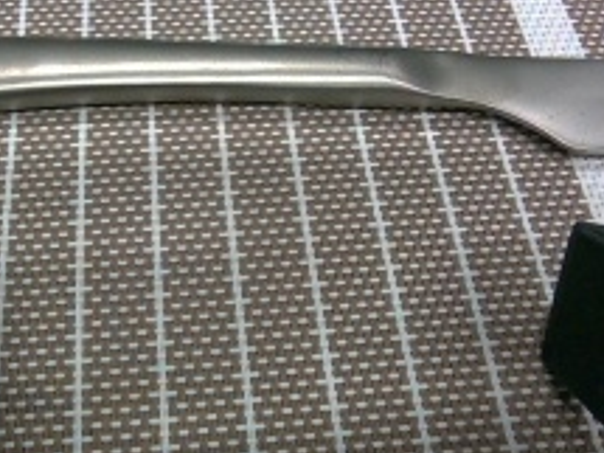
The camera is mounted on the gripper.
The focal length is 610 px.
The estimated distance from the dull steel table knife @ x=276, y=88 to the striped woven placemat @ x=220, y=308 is 4.2cm.
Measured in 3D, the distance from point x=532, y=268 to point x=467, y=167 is 2.1cm.
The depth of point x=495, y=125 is 12.2cm.
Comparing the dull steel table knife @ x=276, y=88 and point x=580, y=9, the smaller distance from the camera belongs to the dull steel table knife @ x=276, y=88.
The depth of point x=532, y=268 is 11.0cm.
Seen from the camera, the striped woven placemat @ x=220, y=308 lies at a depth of 9.8cm.
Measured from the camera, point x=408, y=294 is 10.4cm away.
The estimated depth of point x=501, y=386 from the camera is 10.1cm.
